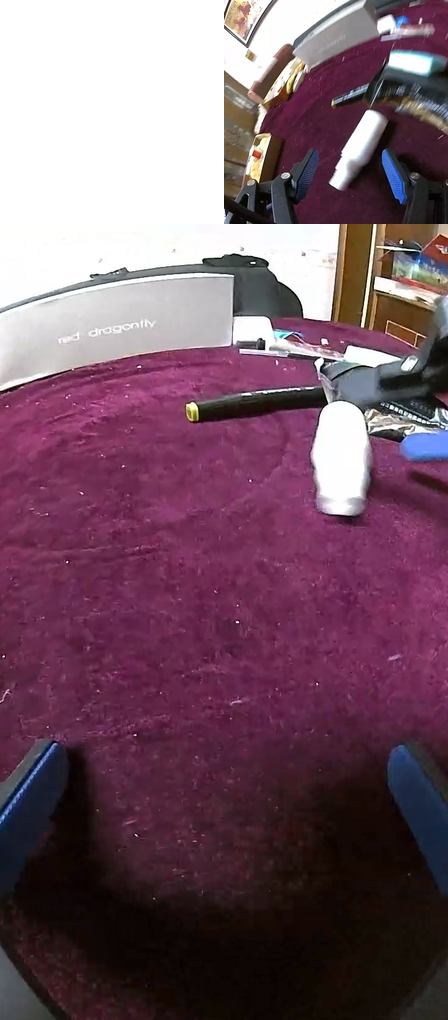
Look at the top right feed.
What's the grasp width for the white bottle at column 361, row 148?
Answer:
1.3 inches
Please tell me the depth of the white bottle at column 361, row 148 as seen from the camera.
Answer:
5.0 inches
